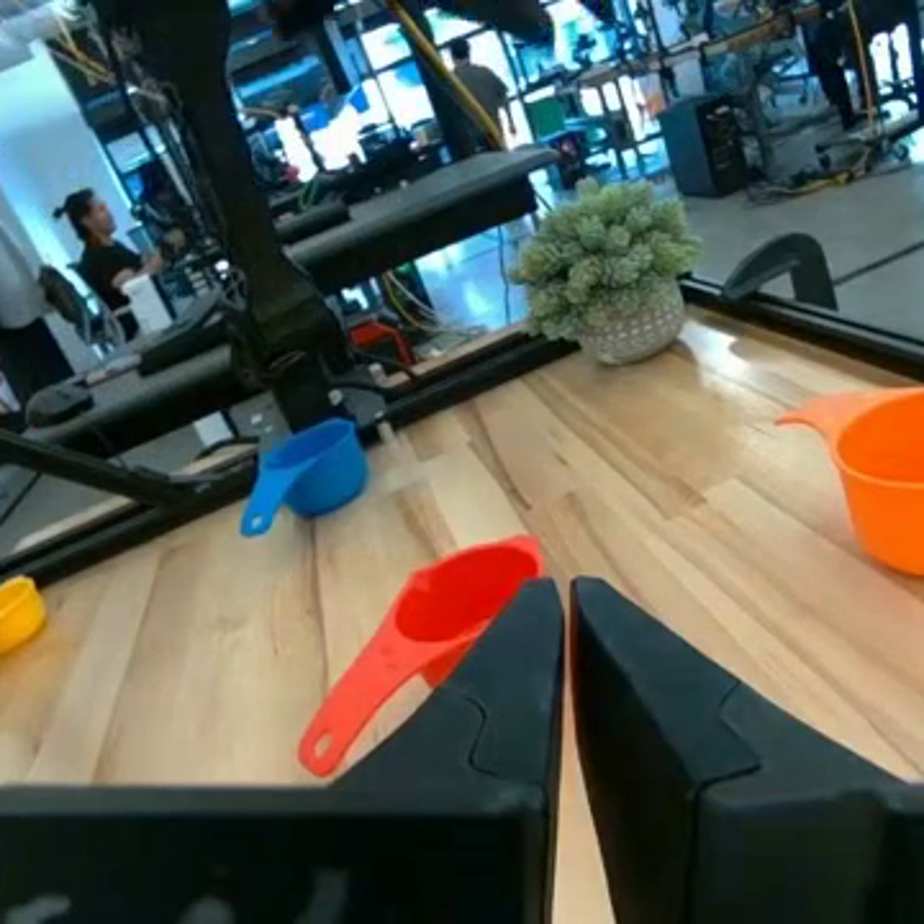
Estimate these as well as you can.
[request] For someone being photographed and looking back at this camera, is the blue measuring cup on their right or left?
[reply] Right
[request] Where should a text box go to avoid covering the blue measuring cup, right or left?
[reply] Right
